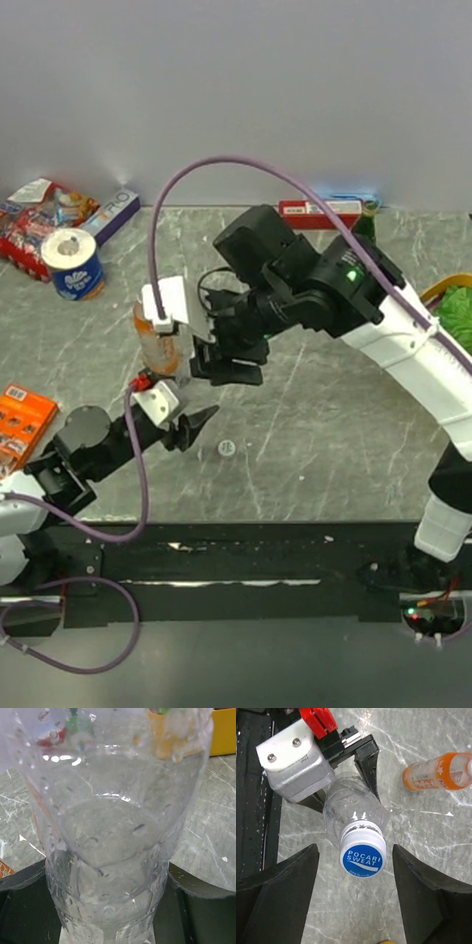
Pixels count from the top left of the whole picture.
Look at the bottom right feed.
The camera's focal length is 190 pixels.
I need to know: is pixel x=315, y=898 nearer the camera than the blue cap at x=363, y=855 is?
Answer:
no
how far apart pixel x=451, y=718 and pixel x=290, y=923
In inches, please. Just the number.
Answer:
21.4
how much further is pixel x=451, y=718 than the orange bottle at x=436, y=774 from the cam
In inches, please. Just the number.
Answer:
5.5
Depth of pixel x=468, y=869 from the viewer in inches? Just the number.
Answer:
21.2
